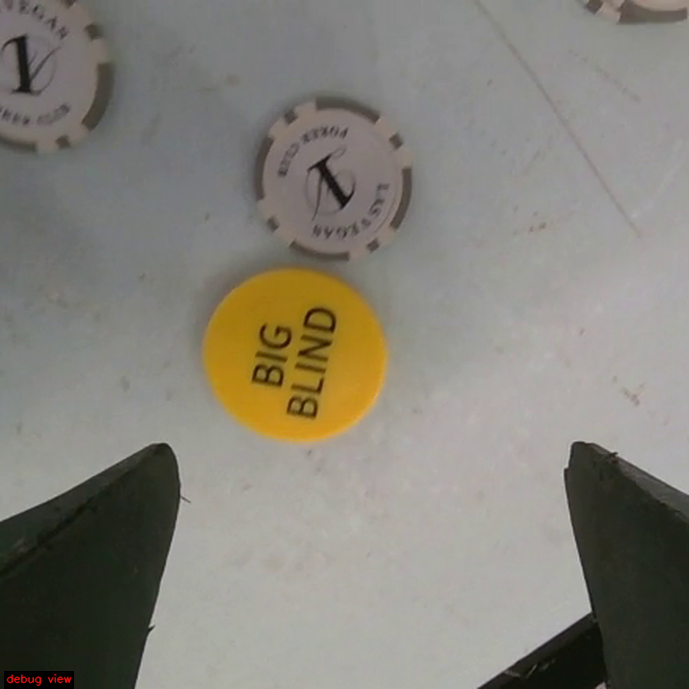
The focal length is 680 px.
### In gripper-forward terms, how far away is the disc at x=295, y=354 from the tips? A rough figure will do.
41 millimeters in the pointing direction.

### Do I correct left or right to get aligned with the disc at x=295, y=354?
Left, as far as I can tell.

